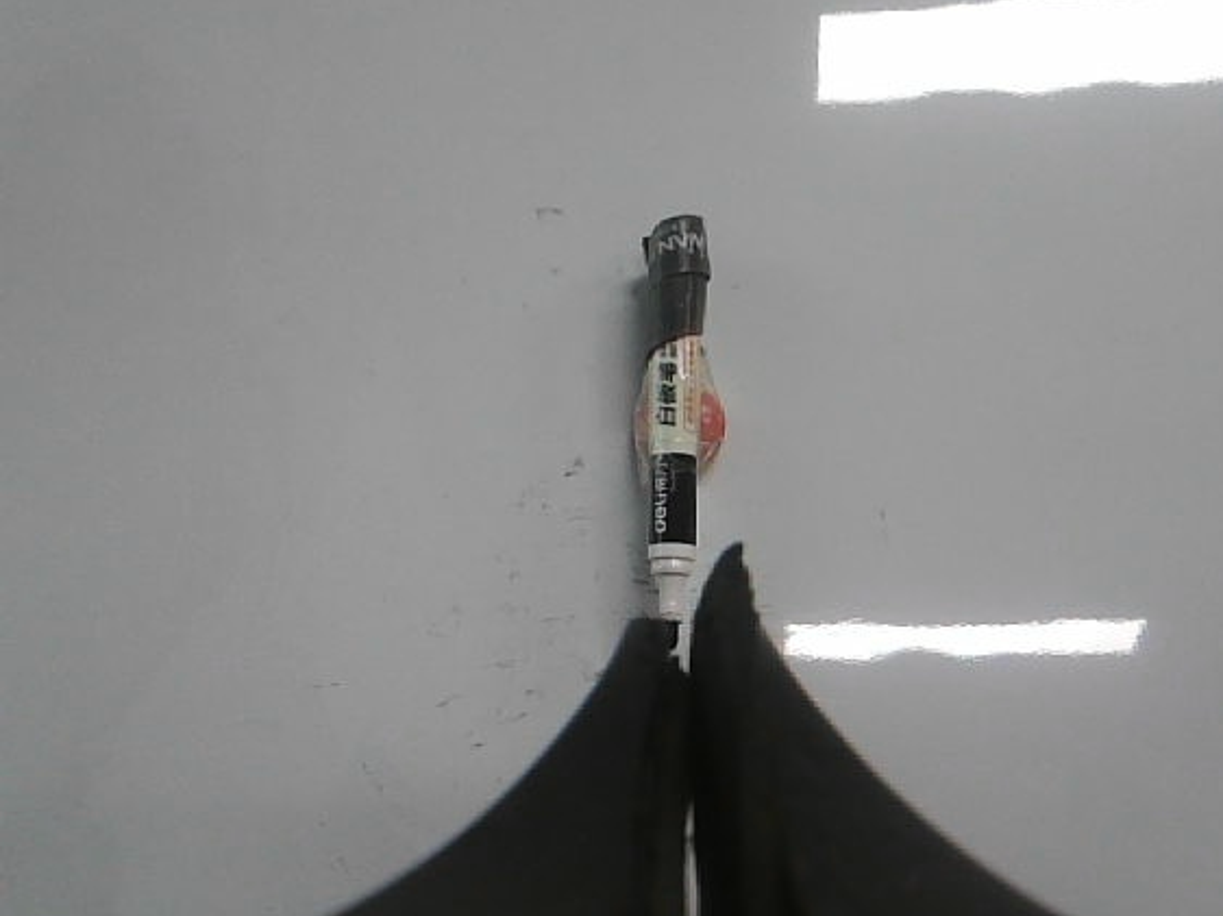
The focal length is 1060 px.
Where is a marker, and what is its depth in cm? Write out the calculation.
Position in the image: (680, 423)
Endpoints: (680, 216), (680, 623)
Size in pixels = 623 - 216 = 407 px
Physical size ≈ 12.8 cm
Distance = focal length × physical size / size in pixels = 1060 × 12.8 / 407 = 33.3 cm
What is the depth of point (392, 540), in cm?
34.4
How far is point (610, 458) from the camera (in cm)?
34.9
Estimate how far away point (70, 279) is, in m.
0.36
